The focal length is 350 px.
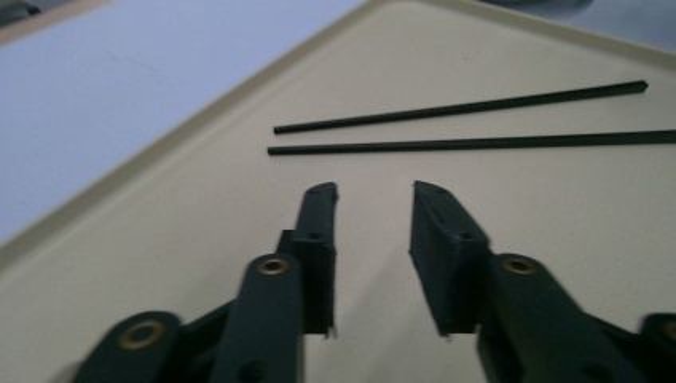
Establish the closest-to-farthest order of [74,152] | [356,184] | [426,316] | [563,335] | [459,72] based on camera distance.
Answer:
[563,335] < [426,316] < [356,184] < [74,152] < [459,72]

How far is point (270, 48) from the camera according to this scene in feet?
0.895

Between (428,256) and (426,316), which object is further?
(426,316)

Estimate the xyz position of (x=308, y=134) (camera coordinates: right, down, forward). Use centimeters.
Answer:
(-1.7, -3.4, 20.8)

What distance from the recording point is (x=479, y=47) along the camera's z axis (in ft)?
0.850

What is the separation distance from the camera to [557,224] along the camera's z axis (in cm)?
16.4

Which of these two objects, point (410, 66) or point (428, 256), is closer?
point (428, 256)

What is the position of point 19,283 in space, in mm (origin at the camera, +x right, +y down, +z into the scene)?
(-143, 42, 155)

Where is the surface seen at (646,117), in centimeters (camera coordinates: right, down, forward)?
(18.6, -4.4, 20.6)

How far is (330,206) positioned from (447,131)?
0.136m

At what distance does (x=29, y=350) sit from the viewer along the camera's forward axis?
13.8 centimetres

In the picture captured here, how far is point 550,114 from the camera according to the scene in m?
0.211

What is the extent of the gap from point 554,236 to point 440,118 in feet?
0.303

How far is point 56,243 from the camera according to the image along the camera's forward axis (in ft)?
0.546

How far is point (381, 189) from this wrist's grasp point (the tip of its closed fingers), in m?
0.070

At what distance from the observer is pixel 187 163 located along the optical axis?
0.645 feet

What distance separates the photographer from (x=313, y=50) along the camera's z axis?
25.8cm

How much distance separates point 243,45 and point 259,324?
0.876 feet

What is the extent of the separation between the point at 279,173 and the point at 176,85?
0.122m

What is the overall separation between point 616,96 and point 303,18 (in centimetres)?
24.1

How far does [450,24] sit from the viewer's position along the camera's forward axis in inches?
11.08

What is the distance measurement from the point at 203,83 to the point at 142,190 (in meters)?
0.099

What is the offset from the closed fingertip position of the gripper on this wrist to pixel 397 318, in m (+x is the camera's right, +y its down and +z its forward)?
(0.014, 0.045, 0.028)

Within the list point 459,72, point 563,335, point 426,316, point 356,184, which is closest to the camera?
point 563,335

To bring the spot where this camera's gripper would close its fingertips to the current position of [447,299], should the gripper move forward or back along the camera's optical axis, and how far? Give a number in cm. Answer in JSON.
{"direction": "back", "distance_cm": 3.5}

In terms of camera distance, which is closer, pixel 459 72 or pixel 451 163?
pixel 451 163

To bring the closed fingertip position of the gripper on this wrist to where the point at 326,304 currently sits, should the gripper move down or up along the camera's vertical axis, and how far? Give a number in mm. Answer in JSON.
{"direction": "down", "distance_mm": 20}
